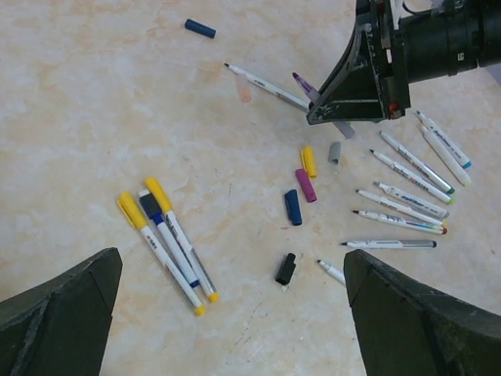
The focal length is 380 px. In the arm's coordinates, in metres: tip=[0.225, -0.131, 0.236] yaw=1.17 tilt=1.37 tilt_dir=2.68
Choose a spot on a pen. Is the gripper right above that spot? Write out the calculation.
Pen: pixel (127, 205)
Spot straight below the gripper: (170, 346)
Error right in the picture ≈ -0.053 m
Error up in the picture ≈ 0.127 m
Picture right, in the arm's axes = (cos(yaw), sin(yaw)) = (cos(1.17), sin(1.17)) = (0.390, 0.921)
Picture up, in the arm's axes = (-sin(yaw), cos(yaw)) = (-0.921, 0.390)
Move = error right × picture right + error up × picture up = -0.053 × (0.390, 0.921) + 0.127 × (-0.921, 0.390) = (-0.138, 0.001) m
New position = tip + move = (0.225, -0.131) + (-0.138, 0.001) = (0.087, -0.130) m
Distance to move = √((-0.138)² + 0.001²) = 0.138 m
Lined up (within 0.02 m)? 0.138 ≥ 0.02, so no
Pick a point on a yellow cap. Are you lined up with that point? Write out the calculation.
Yellow cap: pixel (151, 183)
Spot straight below the gripper: (170, 346)
Error right in the picture ≈ -0.032 m
Error up in the picture ≈ 0.156 m
Picture right, in the arm's axes = (cos(yaw), sin(yaw)) = (cos(1.17), sin(1.17)) = (0.390, 0.921)
Picture up, in the arm's axes = (-sin(yaw), cos(yaw)) = (-0.921, 0.390)
Move = error right × picture right + error up × picture up = -0.032 × (0.390, 0.921) + 0.156 × (-0.921, 0.390) = (-0.156, 0.031) m
New position = tip + move = (0.225, -0.131) + (-0.156, 0.031) = (0.069, -0.100) m
Distance to move = √((-0.156)² + 0.031²) = 0.159 m
Lined up (within 0.02 m)? 0.159 ≥ 0.02, so no
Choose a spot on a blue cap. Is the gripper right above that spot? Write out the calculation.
Blue cap: pixel (292, 205)
Spot straight below the gripper: (170, 346)
Error right in the picture ≈ 0.125 m
Error up in the picture ≈ 0.157 m
Picture right, in the arm's axes = (cos(yaw), sin(yaw)) = (cos(1.17), sin(1.17)) = (0.390, 0.921)
Picture up, in the arm's axes = (-sin(yaw), cos(yaw)) = (-0.921, 0.390)
Move = error right × picture right + error up × picture up = 0.125 × (0.390, 0.921) + 0.157 × (-0.921, 0.390) = (-0.096, 0.176) m
New position = tip + move = (0.225, -0.131) + (-0.096, 0.176) = (0.129, 0.045) m
Distance to move = √((-0.096)² + 0.176²) = 0.200 m
Lined up (within 0.02 m)? 0.200 ≥ 0.02, so no
